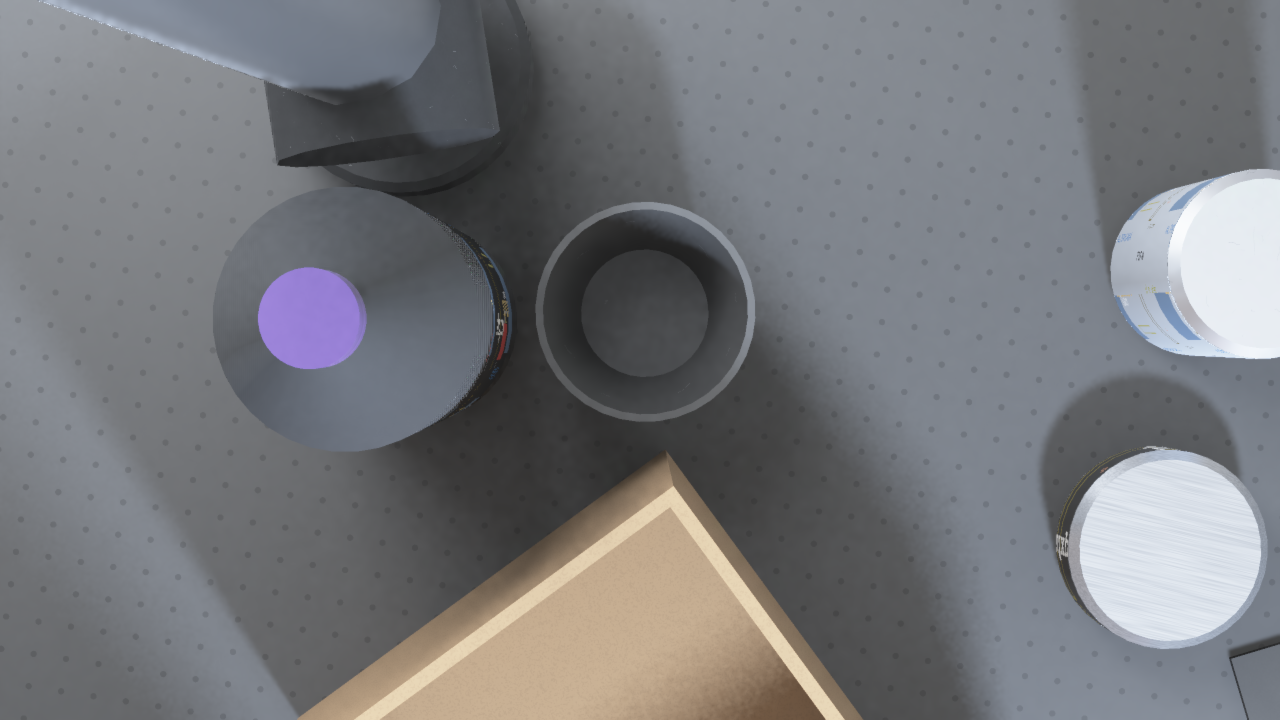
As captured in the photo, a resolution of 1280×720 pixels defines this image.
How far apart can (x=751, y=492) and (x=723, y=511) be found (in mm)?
15

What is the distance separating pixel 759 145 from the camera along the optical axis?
3.101 ft

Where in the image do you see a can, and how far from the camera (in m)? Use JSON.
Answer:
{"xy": [1205, 267], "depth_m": 0.836}

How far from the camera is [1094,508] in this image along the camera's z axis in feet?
2.994

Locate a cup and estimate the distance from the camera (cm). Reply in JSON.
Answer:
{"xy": [645, 311], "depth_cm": 94.2}

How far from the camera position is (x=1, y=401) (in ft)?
3.106

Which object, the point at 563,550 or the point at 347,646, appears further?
the point at 347,646

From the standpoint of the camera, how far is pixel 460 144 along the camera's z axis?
0.841 m

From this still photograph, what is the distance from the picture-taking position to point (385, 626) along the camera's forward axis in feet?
3.111

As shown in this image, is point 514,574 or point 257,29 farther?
point 514,574

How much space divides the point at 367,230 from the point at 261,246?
3.6cm

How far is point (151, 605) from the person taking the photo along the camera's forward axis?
948 mm

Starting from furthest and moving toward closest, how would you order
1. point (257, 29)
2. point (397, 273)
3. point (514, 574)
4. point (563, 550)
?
point (514, 574)
point (563, 550)
point (397, 273)
point (257, 29)

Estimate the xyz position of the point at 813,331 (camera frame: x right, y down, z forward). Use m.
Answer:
(0.076, -0.013, 0.946)

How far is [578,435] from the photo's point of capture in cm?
94.7

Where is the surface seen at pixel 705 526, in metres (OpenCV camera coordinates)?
(0.023, 0.058, 0.750)

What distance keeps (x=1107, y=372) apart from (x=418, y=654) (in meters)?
0.337

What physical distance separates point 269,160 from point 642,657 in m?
0.273

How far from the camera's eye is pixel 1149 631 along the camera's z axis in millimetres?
913
